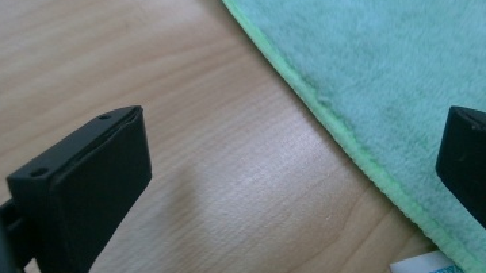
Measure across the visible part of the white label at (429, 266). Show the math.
Real size ≈ 2.3 cm
Edge pixels: (390, 266), (456, 266)
Size in pixels = 456 − 390 = 66 px
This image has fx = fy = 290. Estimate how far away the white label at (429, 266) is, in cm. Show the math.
Distance = focal length × real size / size in pixels = 290 × 2.3 / 66 = 10.1 cm
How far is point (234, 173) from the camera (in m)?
0.116
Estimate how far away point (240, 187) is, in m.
0.114
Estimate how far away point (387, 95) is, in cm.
13.3
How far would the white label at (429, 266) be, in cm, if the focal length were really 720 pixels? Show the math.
Distance = focal length × real size / size in pixels = 720 × 2.3 / 66 = 25.1 cm
